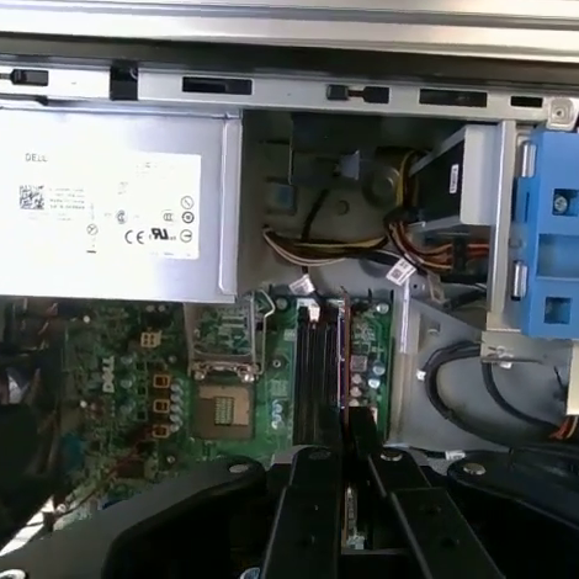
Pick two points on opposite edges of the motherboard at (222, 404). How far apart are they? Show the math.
Real span ≈ 22.6 cm
Edges: (76, 413), (389, 395)
Span in pixels = √((389 − 76)² + (413 − 395)²) = 314 px
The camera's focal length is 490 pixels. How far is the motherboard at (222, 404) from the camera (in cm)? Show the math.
Distance = focal length × real span / span in pixels = 490 × 22.6 / 314 = 35.3 cm
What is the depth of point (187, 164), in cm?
19.8
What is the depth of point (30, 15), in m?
0.178
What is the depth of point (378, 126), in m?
0.198
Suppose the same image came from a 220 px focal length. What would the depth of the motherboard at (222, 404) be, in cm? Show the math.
Distance = focal length × real span / span in pixels = 220 × 22.6 / 314 = 15.8 cm
